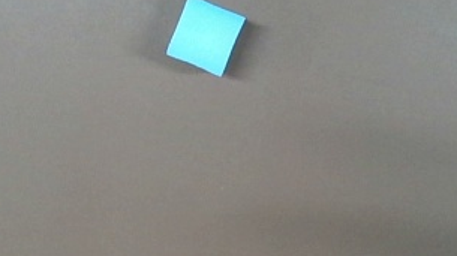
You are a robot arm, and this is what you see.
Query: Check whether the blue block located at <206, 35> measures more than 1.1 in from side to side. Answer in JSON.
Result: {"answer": true}
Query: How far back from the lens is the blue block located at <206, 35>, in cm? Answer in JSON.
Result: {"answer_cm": 56.2}
